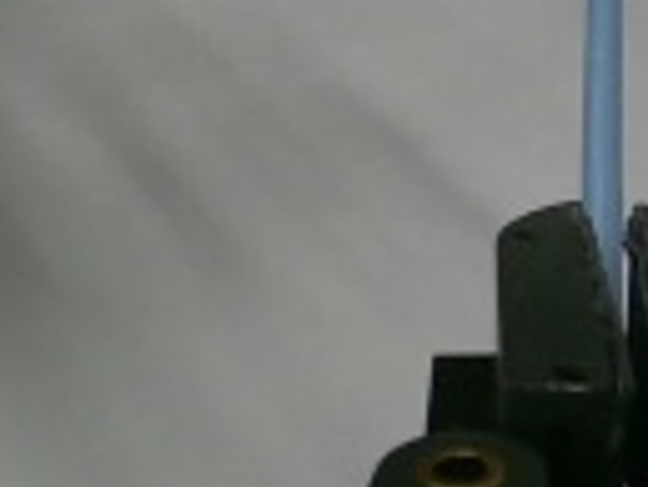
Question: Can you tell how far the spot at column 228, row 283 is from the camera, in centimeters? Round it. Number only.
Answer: 24

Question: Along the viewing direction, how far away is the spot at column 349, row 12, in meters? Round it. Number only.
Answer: 0.27

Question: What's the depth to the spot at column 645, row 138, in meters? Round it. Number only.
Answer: 0.22

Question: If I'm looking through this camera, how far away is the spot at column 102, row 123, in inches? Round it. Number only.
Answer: 11

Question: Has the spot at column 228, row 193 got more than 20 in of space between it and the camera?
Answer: nope

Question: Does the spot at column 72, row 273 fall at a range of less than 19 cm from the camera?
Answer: nope

